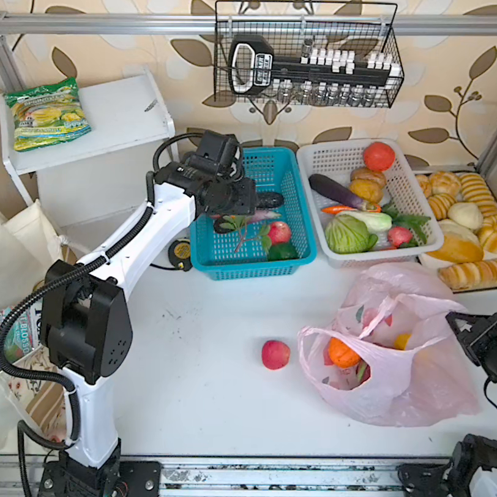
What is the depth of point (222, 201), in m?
0.745
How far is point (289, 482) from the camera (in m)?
0.761
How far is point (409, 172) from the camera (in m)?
1.079
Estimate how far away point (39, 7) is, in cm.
92.3
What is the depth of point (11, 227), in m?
0.765
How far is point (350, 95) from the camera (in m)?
0.893
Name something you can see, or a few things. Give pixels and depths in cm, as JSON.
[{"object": "orange persimmon fruit", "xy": [343, 358], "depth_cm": 83.5}, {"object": "pink plastic grocery bag", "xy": [392, 354], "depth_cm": 69.4}, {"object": "red tomato", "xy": [378, 155], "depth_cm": 111.2}, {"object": "green snack bag", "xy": [46, 114], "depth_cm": 80.9}, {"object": "purple eggplant", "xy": [335, 192], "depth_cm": 112.8}, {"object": "bread tray", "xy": [482, 248], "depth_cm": 103.3}]
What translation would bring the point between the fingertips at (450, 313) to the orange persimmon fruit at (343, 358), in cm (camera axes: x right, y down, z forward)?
-15.1, 10.7, 10.4
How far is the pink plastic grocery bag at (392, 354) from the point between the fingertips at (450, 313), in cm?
12.7
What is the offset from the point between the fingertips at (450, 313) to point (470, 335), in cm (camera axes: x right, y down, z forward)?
-2.1, 0.7, -10.4
